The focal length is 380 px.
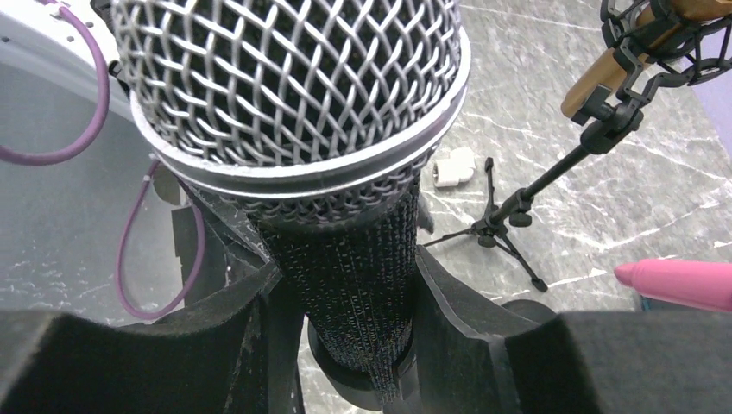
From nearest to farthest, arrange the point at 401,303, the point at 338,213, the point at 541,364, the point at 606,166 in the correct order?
the point at 541,364
the point at 338,213
the point at 401,303
the point at 606,166

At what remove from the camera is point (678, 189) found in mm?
560

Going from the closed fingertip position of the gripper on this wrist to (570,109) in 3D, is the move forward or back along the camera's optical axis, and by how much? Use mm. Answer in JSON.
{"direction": "forward", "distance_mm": 232}

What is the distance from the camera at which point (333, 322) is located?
0.364 ft

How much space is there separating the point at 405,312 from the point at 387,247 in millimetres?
44

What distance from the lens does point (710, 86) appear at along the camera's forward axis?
596mm

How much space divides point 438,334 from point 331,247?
0.029 meters

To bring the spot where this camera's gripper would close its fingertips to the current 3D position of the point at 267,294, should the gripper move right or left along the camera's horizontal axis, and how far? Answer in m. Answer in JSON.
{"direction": "left", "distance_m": 0.021}

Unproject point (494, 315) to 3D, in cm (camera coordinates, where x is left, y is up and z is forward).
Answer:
(-2.5, -2.3, 7.8)

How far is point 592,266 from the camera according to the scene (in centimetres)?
51.6

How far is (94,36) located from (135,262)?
295mm

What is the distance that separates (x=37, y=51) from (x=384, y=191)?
15.84 inches

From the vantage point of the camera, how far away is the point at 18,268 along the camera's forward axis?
474 millimetres

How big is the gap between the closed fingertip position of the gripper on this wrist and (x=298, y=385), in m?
0.372

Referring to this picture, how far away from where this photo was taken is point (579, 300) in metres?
0.500

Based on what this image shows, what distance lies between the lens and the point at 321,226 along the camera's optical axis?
7.0cm

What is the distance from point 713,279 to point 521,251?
28.6 centimetres

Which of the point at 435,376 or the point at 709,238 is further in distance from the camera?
the point at 709,238

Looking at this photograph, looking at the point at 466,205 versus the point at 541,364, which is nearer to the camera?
the point at 541,364

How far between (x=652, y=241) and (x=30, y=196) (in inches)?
34.20

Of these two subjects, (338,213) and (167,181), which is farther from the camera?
(167,181)

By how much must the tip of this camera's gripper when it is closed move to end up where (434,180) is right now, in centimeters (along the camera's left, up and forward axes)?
(-9.4, 5.4, 38.9)

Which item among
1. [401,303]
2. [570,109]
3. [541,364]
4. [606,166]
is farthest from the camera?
[606,166]

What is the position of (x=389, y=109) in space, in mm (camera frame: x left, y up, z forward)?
(-3, 14, 55)

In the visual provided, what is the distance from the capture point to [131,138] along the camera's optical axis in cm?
53.5

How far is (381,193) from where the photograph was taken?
6.7 cm

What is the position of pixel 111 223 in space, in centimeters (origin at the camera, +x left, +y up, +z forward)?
(34.9, -2.5, 49.7)
